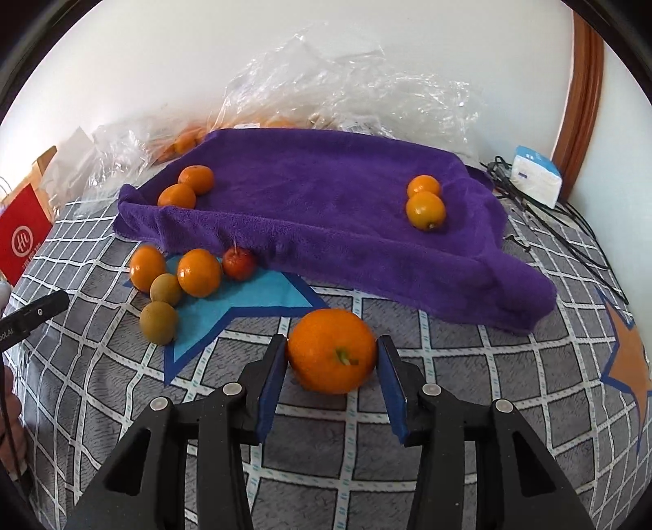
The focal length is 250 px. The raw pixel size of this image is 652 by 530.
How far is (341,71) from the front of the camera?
30.3cm

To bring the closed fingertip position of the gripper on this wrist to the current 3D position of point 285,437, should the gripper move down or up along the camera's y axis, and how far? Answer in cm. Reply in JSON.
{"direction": "down", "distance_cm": 4.0}

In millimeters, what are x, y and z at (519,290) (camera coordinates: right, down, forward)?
(114, 8, 121)

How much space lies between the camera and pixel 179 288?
146mm

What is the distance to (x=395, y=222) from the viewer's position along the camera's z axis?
0.671 ft

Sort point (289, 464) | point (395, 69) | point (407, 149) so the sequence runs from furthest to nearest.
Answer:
point (395, 69)
point (407, 149)
point (289, 464)

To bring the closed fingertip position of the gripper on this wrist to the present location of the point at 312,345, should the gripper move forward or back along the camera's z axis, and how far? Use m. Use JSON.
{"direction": "back", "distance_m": 0.033}

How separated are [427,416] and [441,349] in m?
0.078

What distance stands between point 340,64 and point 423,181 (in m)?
0.280

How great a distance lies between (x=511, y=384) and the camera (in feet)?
0.374

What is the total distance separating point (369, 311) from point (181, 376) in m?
0.120

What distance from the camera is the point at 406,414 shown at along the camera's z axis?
66mm

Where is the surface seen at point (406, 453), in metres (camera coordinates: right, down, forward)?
(0.037, 0.085, 0.096)

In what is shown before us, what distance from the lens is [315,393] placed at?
11.8cm

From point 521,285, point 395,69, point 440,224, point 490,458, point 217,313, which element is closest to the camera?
point 490,458

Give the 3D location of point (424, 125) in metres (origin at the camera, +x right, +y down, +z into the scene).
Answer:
(0.147, -0.239, 0.323)

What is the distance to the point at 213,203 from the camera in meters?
0.224

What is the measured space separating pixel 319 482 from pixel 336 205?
0.676 ft

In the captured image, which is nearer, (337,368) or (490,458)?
(490,458)

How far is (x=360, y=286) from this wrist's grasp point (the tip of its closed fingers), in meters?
0.047

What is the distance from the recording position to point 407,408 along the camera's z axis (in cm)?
6.8

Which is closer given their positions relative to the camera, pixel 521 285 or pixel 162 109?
pixel 521 285

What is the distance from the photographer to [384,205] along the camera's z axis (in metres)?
0.222

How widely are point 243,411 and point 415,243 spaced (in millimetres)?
167

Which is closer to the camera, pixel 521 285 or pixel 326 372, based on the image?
pixel 326 372

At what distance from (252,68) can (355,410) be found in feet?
1.516

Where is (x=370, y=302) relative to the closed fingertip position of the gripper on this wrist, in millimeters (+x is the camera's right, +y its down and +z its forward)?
(24, -21, 28)
